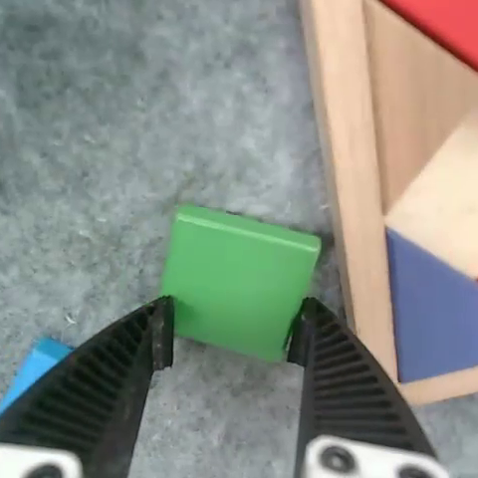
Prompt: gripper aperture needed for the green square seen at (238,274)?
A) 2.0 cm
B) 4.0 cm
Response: B)

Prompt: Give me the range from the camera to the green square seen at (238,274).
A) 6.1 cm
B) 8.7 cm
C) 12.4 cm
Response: C)

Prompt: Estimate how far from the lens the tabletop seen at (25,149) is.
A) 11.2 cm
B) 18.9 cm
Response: A)

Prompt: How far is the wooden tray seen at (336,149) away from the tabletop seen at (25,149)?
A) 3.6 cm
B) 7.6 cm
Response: B)

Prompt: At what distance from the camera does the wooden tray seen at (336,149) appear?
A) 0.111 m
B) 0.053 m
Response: A)

